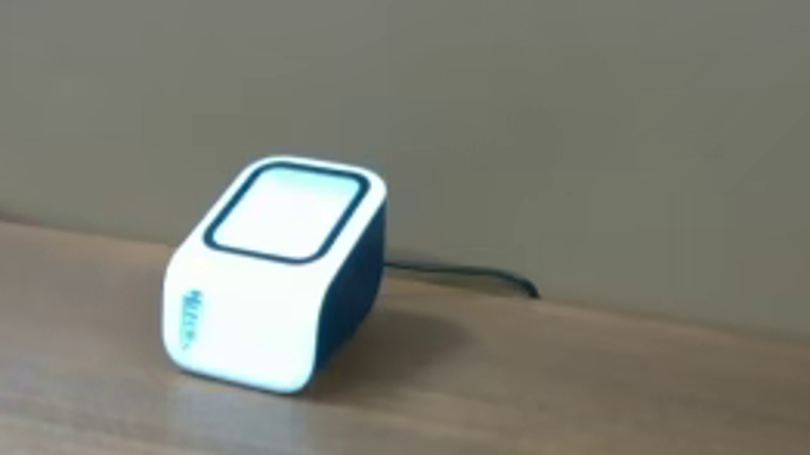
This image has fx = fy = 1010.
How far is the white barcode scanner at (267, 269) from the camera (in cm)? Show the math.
True size ≈ 10.8 cm
Endpoints: (176, 251), (376, 291)
Size in pixels = √((376 - 176)² + (291 - 251)²) = 204 px
Depth = focal length × true size / size in pixels = 1010 × 10.8 / 204 = 53.5 cm
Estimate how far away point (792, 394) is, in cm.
53.7
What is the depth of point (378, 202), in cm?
53.9
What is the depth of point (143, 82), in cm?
64.6
